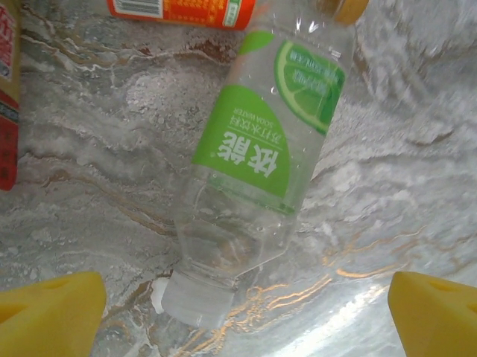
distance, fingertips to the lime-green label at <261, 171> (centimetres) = 5.1
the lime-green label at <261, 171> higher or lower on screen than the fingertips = higher
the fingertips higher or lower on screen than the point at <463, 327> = higher
